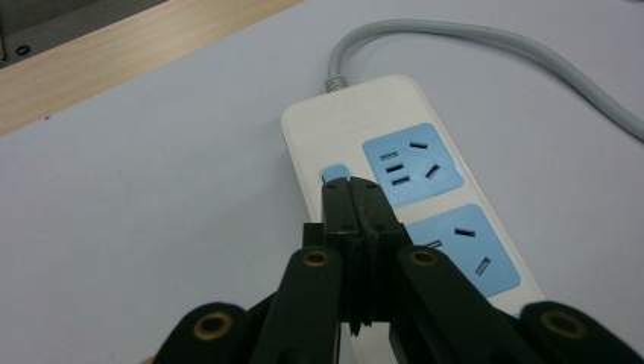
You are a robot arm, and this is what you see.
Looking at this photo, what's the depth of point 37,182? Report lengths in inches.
7.3 inches
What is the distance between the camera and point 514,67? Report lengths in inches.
7.9 inches
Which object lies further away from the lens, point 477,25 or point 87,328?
point 477,25
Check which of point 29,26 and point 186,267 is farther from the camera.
point 29,26
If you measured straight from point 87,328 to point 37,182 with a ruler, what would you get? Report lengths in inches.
3.7 inches
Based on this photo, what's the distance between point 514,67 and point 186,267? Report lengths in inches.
8.7 inches
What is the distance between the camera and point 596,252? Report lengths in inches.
5.9 inches
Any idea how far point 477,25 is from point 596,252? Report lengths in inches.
6.1 inches
